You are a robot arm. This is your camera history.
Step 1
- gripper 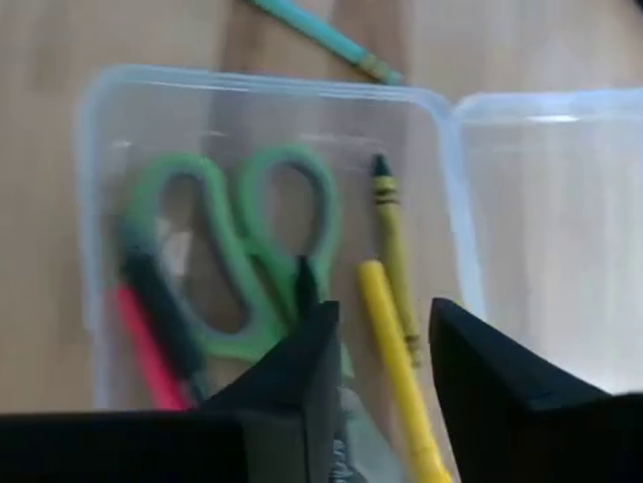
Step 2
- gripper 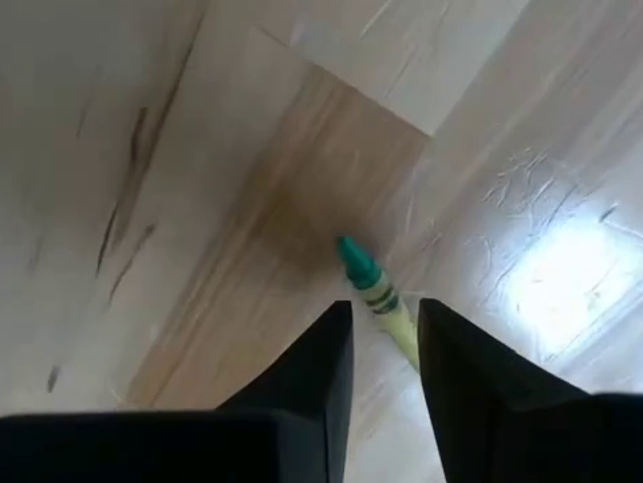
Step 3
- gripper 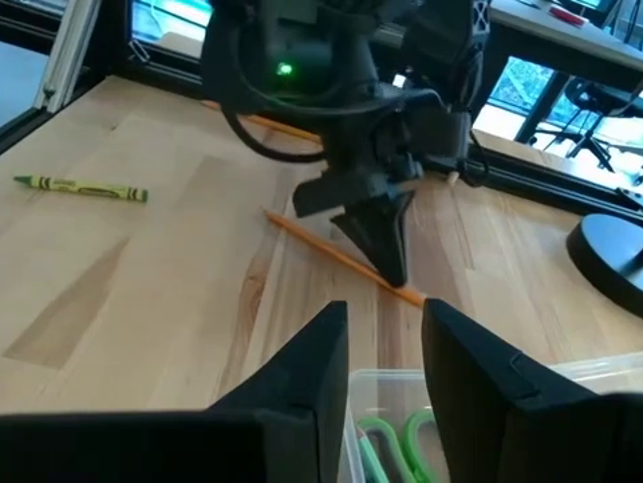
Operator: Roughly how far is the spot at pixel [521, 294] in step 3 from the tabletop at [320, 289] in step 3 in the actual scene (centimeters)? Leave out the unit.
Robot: 20
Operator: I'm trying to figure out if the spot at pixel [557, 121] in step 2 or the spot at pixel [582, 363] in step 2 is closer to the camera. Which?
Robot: spot at pixel [557, 121] in step 2
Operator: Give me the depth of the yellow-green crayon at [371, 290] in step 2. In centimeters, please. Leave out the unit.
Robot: 11
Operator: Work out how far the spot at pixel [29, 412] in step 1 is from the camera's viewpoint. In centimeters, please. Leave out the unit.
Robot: 13
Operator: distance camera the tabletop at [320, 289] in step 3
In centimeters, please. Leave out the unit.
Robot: 33
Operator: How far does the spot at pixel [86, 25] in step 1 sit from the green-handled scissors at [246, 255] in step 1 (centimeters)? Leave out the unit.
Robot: 10
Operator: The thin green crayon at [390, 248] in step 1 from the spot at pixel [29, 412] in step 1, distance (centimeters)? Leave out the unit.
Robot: 13
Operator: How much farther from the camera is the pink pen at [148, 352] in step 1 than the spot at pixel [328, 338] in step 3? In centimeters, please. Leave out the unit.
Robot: 6
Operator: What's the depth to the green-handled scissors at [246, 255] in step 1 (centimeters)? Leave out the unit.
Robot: 15
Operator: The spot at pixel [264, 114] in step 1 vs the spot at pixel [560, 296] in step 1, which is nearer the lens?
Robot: spot at pixel [264, 114] in step 1
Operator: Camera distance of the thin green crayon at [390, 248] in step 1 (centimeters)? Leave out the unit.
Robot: 18
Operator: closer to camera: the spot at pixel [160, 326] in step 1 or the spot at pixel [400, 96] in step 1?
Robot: spot at pixel [160, 326] in step 1
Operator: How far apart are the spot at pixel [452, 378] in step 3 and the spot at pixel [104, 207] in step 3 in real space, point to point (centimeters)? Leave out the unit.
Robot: 32
